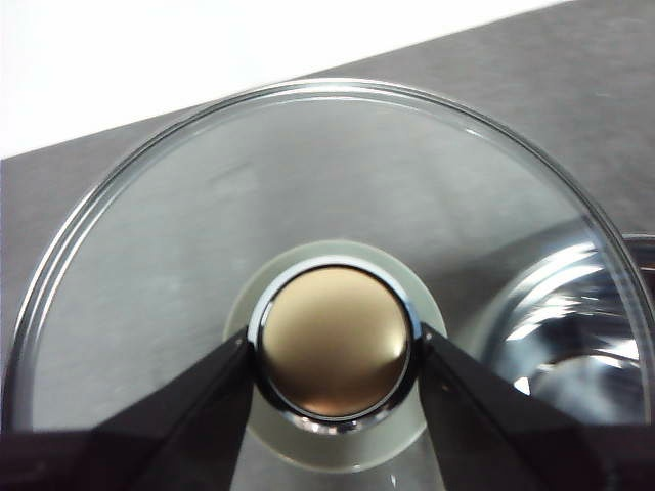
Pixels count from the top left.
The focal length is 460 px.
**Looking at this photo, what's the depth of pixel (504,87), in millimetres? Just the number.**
530

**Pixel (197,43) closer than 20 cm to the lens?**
nope

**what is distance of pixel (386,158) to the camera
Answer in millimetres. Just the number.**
508

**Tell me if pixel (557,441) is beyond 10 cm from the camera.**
nope

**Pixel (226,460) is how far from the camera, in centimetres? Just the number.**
10.3

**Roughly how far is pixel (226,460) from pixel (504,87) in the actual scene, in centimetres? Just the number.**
53.0

